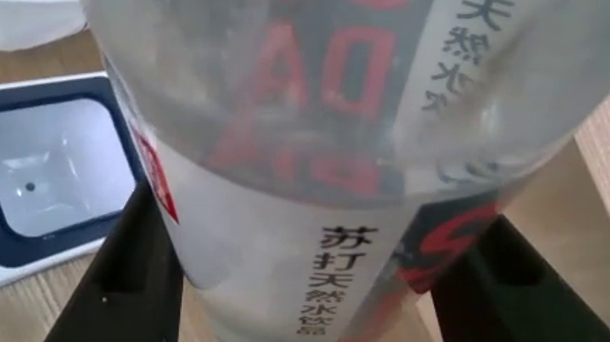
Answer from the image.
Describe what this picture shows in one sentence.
A clear bottle with Chinese and red lettering on its label fills most of the view between two black gripper fingers, with a pale, dark-rimmed container to the left on a wood-look surface.

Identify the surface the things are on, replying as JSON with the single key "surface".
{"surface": "light brown wood-look surface"}

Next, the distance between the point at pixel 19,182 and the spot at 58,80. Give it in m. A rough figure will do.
approx. 0.06 m

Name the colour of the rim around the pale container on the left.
Dark blue

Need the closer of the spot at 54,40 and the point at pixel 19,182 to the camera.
the point at pixel 19,182

